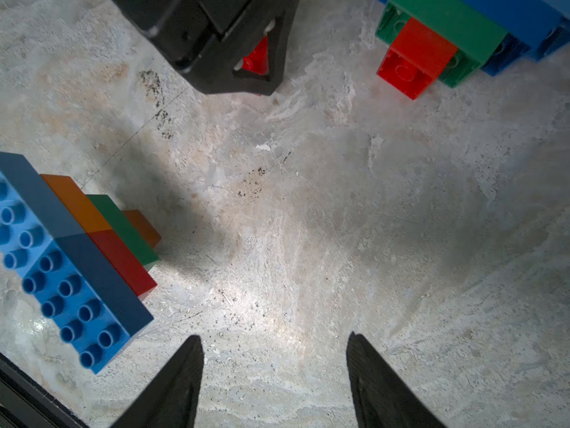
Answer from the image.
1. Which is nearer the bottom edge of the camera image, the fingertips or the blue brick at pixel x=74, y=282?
The fingertips.
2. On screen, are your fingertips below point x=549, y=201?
Yes.
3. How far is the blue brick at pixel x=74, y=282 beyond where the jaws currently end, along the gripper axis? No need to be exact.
3 cm.
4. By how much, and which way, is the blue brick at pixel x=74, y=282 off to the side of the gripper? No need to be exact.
Left by 10 cm.
